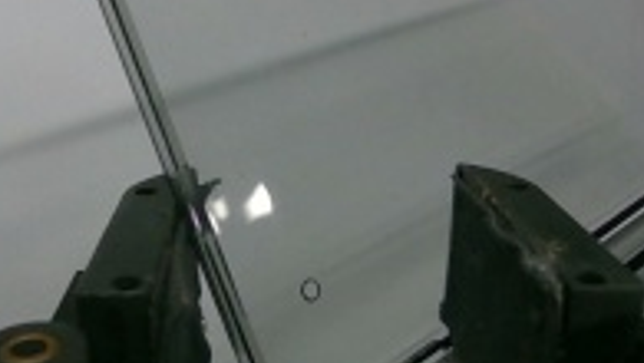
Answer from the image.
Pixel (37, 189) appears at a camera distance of 0.150 meters.
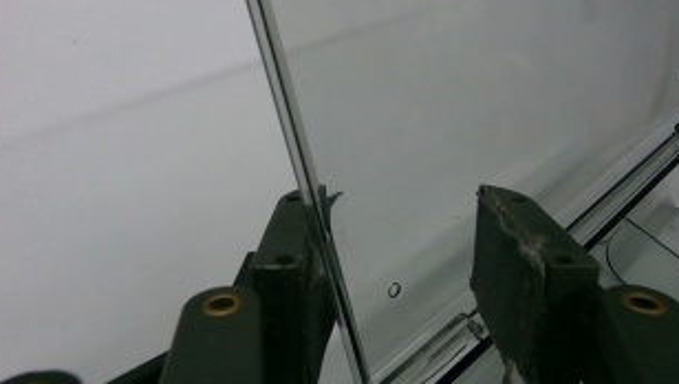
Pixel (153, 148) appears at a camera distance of 0.197 meters.
